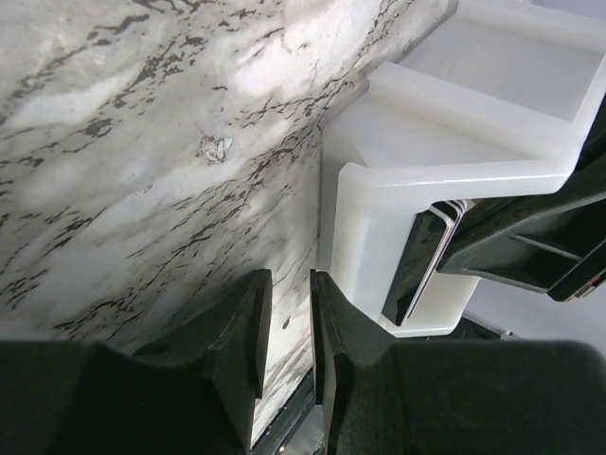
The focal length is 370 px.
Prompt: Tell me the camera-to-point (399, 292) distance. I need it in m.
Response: 0.163

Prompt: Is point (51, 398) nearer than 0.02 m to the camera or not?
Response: Nope

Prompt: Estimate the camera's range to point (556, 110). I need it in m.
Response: 0.132

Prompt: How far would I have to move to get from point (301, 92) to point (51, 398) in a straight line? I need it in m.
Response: 0.103

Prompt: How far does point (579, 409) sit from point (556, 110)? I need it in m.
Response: 0.136

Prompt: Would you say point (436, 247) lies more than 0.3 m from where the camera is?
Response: Nope

